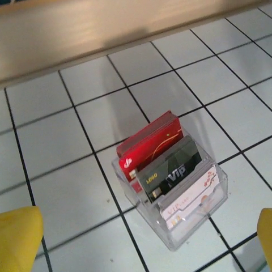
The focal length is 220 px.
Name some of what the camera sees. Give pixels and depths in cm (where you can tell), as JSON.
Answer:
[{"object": "white card", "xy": [190, 195], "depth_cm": 25.8}, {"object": "red card", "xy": [147, 144], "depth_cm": 26.0}, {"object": "dark grey card", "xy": [173, 167], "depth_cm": 26.9}, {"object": "clear plastic stand", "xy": [184, 234]}]

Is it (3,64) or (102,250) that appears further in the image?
(3,64)

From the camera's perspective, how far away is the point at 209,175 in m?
0.267

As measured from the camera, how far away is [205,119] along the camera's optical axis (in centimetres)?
36.7

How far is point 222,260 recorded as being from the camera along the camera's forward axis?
259 millimetres

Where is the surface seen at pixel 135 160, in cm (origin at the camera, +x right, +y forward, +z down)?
(0.0, 25.7, 2.8)

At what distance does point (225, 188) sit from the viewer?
0.913 ft

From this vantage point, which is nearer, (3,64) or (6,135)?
(6,135)

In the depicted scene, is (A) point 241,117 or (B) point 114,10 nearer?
(A) point 241,117

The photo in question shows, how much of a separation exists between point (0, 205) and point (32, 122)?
0.135 m

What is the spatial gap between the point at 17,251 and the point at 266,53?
53.3cm

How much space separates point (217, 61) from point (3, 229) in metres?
0.458

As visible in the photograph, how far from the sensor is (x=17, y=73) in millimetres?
443

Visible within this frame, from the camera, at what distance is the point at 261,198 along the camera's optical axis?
0.296m

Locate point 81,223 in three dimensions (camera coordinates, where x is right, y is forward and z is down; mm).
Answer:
(-70, 288, 112)

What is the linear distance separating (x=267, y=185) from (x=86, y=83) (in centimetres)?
34.1

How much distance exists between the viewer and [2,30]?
37.9 cm

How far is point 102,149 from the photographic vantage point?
34.4cm
